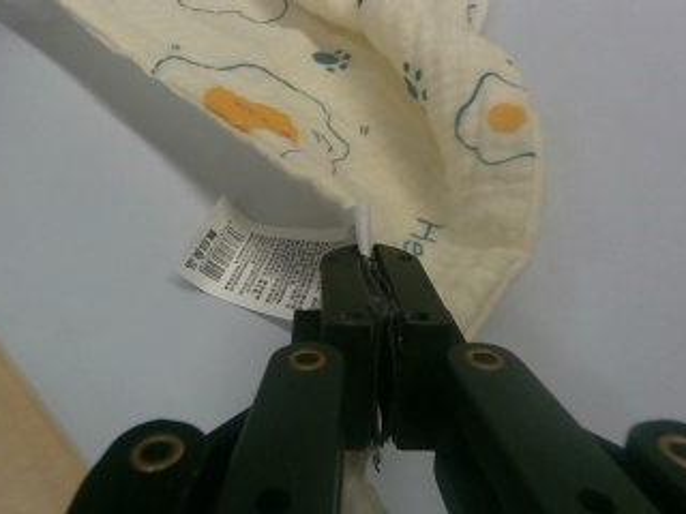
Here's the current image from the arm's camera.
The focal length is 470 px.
Please determine how far apart the point at (644, 195) and the cloth at (429, 110) are.
About 7.8 cm.

Where along the depth axis is the point at (579, 318), counting from the camera?
Depth: 13.9 cm.

So how far away from us is the point at (133, 363) in this picture?
That's 14.0 cm.

Camera-to-label range?
Estimated at 14.7 cm.

